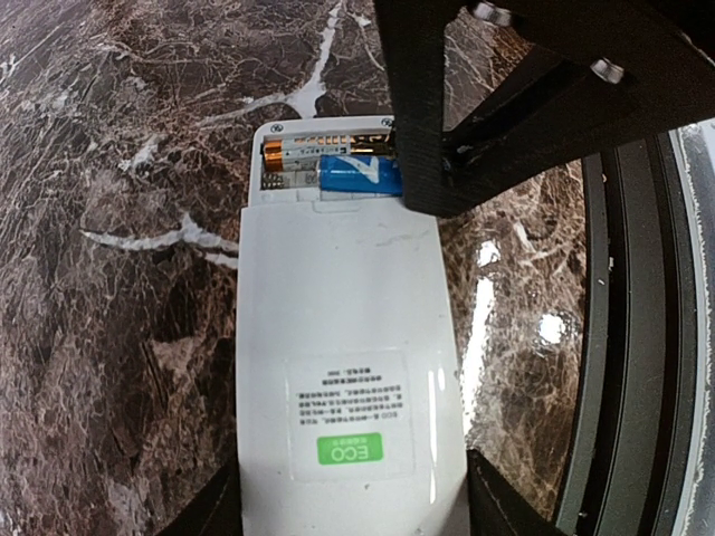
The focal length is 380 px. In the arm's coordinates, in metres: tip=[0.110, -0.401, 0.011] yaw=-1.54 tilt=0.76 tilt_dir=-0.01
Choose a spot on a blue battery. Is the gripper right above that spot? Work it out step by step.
Blue battery: pixel (343, 173)
Going straight down, the gripper lands at: (357, 472)
Offset right in the picture ≈ -0.004 m
Offset up in the picture ≈ 0.079 m
Picture right, in the arm's axes = (cos(yaw), sin(yaw)) = (cos(-1.54), sin(-1.54)) = (0.031, -1.000)
Picture up, in the arm's axes = (-sin(yaw), cos(yaw)) = (1.000, 0.031)
Move = offset right × picture right + offset up × picture up = -0.004 × (0.031, -1.000) + 0.079 × (1.000, 0.031) = (0.079, 0.006) m
Target = tip + move = (0.110, -0.401) + (0.079, 0.006) = (0.189, -0.395) m
Distance to move = √(0.079² + 0.006²) = 0.079 m
Lined up (within 0.02 m)? 0.079 ≥ 0.02, so no
